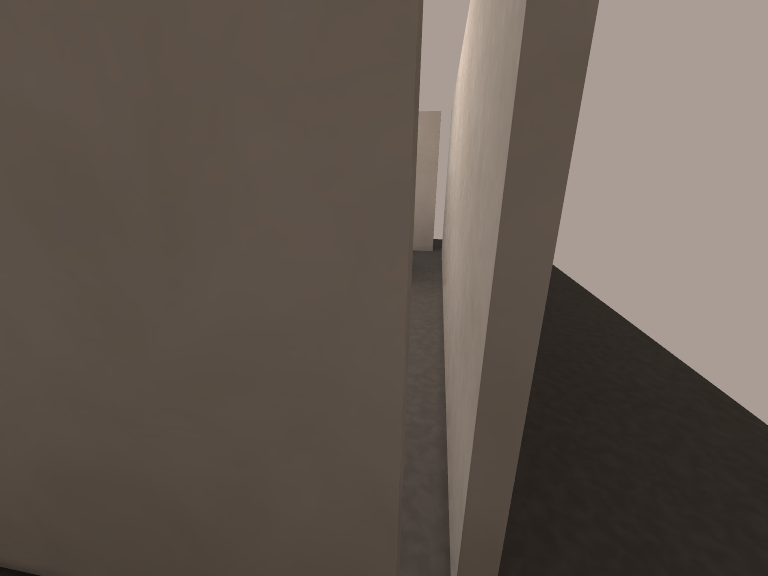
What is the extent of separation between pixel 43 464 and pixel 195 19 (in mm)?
858

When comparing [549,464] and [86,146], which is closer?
[86,146]

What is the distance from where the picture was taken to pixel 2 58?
0.428 metres

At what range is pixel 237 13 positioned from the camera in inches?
14.57

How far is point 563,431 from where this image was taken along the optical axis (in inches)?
50.95

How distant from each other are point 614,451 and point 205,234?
1.464 m

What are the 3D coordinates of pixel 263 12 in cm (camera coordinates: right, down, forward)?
(-13.2, -30.2, 36.6)

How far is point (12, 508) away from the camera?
734 mm

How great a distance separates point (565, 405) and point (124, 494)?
1.519 metres

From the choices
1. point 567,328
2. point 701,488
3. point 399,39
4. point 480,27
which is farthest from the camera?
point 567,328

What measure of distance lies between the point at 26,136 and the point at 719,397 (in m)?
2.377

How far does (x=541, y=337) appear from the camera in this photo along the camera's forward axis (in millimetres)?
2070

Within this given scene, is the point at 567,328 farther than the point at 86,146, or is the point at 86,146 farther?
the point at 567,328

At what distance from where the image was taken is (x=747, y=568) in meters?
0.842

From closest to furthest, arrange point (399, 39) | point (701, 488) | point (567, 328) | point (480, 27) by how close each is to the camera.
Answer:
point (399, 39), point (480, 27), point (701, 488), point (567, 328)

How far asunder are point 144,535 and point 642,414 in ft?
5.660

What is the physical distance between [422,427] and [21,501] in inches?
43.40

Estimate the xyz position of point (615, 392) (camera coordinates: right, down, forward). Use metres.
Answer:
(1.066, 0.481, 1.540)

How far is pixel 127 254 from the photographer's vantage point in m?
0.488

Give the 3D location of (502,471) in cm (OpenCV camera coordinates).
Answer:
(21.2, 32.8, 59.8)

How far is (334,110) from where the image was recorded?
15.15 inches

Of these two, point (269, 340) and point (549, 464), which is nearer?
point (269, 340)

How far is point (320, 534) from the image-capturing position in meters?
0.605
